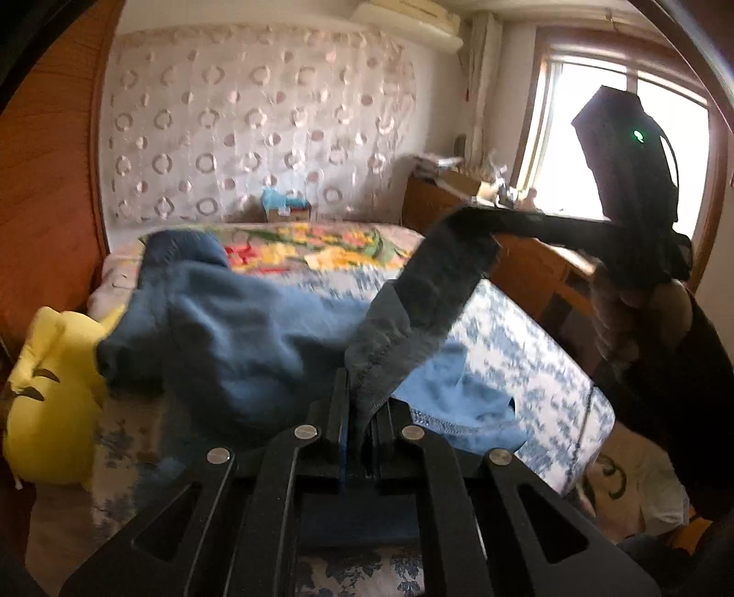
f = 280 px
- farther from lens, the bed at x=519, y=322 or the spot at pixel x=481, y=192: The spot at pixel x=481, y=192
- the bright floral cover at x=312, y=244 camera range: 113cm
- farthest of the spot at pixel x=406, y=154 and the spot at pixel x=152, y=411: The spot at pixel x=406, y=154
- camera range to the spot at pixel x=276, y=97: 133cm
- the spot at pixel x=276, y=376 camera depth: 18cm
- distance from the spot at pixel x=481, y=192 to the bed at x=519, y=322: 139cm
